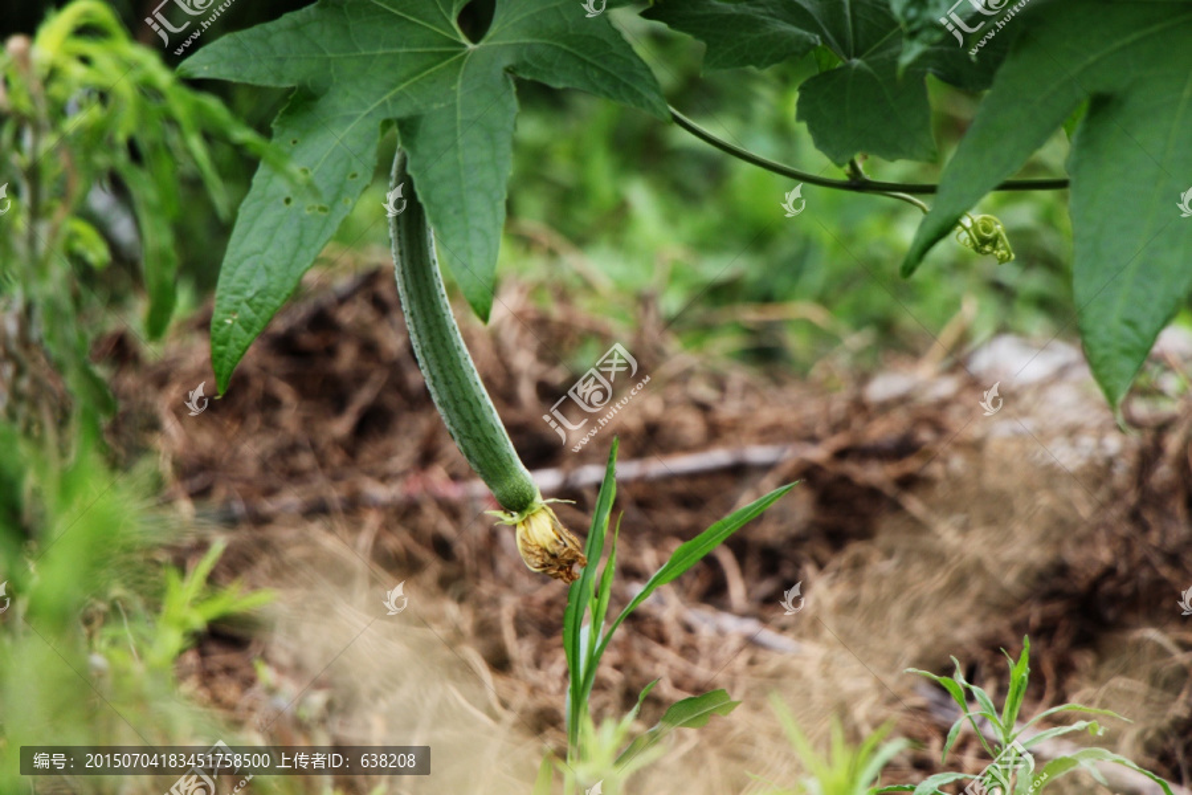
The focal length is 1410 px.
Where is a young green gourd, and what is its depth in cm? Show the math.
Location: (469, 392)
Edge pixels: (394, 162), (560, 579)
Span in the image = √((560 - 394)² + (579 - 162)²) = 449 px
Actual span ≈ 19.8 cm
Depth = focal length · actual span / span in the image = 1410 · 19.8 / 449 = 62.2 cm
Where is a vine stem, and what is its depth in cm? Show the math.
Location: (857, 180)
Edge pixels: (670, 117), (1064, 188)
Span in the image = √((1064 - 670)² + (188 - 117)²) = 400 px
Actual span ≈ 17.9 cm
Depth = focal length · actual span / span in the image = 1410 · 17.9 / 400 = 63.1 cm
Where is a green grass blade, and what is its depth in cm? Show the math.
Location: (582, 603)
Edge pixels: (571, 743), (613, 439)
Span in the image = √((613 - 571)² + (743 - 439)²) = 307 px
Actual span ≈ 13.5 cm
Depth = focal length · actual span / span in the image = 1410 · 13.5 / 307 = 62.0 cm
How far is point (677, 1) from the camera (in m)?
0.631
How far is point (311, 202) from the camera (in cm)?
57.3
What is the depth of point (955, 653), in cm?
88.7
